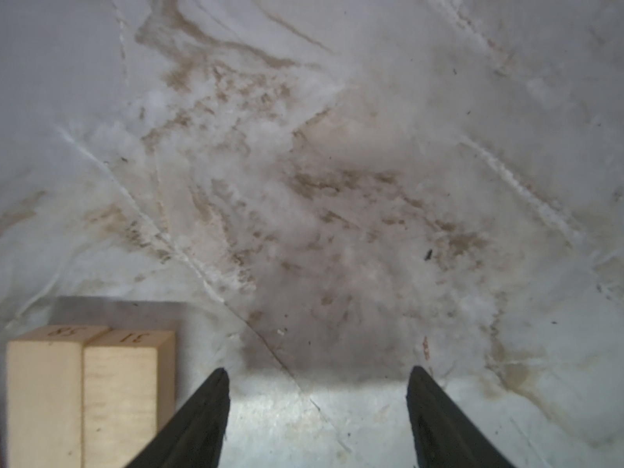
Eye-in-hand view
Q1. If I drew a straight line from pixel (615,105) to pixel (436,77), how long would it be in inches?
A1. About 3.2 inches

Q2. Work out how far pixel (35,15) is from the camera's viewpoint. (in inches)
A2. About 4.0 inches

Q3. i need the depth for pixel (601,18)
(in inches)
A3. About 4.3 inches

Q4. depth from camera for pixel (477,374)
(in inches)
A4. About 4.5 inches

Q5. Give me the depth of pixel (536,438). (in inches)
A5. About 4.6 inches

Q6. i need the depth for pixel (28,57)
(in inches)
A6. About 4.0 inches

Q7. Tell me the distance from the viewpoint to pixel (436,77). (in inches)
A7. About 4.2 inches

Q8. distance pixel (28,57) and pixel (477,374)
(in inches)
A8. About 8.5 inches

